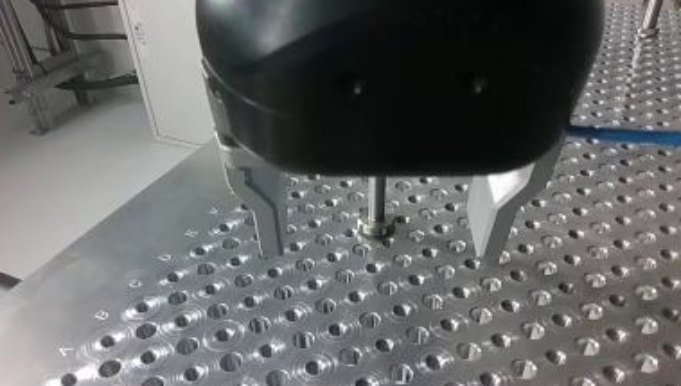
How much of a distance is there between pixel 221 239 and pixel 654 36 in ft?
1.42

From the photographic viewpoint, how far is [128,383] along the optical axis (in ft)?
0.64

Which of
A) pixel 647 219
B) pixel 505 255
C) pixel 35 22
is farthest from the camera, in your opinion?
pixel 35 22

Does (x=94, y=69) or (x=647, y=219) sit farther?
(x=94, y=69)

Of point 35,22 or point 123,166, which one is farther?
point 35,22

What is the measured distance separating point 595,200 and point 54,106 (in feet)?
6.58

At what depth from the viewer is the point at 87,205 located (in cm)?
147.5

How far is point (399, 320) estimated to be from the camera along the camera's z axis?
0.22 metres

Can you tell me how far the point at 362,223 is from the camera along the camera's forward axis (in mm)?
267

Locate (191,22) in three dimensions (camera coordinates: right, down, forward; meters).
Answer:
(-0.396, -0.453, 1.472)

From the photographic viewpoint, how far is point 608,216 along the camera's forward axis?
27.4 centimetres

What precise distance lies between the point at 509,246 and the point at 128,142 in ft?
5.52

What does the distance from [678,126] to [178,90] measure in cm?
146.6

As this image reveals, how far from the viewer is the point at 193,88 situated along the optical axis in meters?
1.59

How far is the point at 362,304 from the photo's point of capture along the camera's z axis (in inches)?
8.95

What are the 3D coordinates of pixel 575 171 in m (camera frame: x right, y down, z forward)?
(0.133, -0.012, 0.310)

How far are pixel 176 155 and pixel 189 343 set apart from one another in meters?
1.54

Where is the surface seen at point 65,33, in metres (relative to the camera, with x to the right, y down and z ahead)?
(-0.904, -0.525, 1.822)

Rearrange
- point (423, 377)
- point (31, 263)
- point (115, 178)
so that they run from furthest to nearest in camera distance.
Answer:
point (115, 178) > point (31, 263) > point (423, 377)

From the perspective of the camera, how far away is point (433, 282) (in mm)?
237

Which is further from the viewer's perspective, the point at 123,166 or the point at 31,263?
the point at 123,166

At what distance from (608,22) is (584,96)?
0.18m

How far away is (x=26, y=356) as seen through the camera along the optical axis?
8.16 inches
